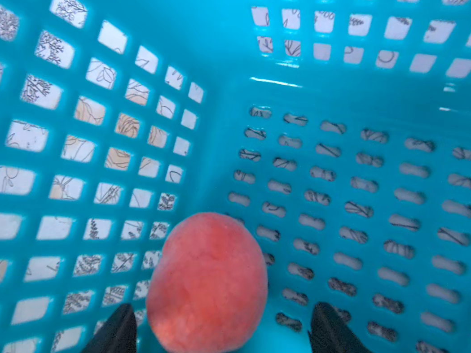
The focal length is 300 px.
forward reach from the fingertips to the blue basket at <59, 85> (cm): 1.5
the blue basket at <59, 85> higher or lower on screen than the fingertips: higher
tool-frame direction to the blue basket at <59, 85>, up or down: up
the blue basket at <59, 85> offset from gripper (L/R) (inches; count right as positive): -1.6
